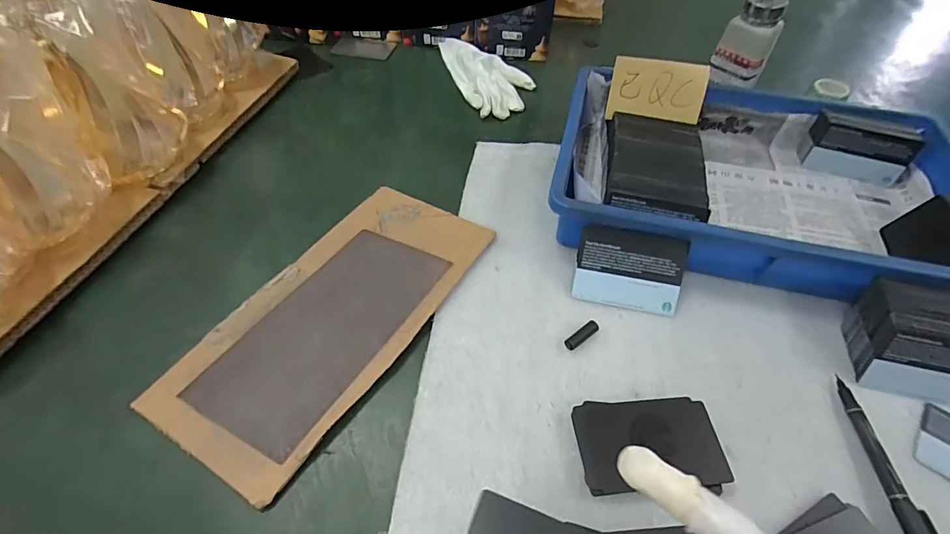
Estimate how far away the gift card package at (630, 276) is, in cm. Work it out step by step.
Endpoints: (576, 257), (683, 278)
True span ≈ 9.1 cm
Span in the image = sqrt((683 - 576)^2 + (278 - 257)^2) = 109 px
Focal length ≈ 450 px
Distance = focal length * true span / span in the image = 450 * 9.1 / 109 = 37.6 cm
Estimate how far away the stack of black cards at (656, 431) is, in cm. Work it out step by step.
Endpoints: (579, 451), (721, 445)
True span ≈ 9.6 cm
Span in the image = sqrt((721 - 579)^2 + (451 - 445)^2) = 142 px
Distance = focal length * true span / span in the image = 450 * 9.6 / 142 = 30.4 cm
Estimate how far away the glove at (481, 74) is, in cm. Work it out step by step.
Endpoints: (441, 55), (525, 106)
True span ≈ 13.4 cm
Span in the image = sqrt((525 - 441)^2 + (106 - 55)^2) = 98 px
Distance = focal length * true span / span in the image = 450 * 13.4 / 98 = 61.5 cm
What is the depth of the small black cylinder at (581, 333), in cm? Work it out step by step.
Endpoints: (566, 348), (597, 323)
True span ≈ 3.2 cm
Span in the image = sqrt((597 - 566)^2 + (348 - 323)^2) = 40 px
Distance = focal length * true span / span in the image = 450 * 3.2 / 40 = 36.0 cm
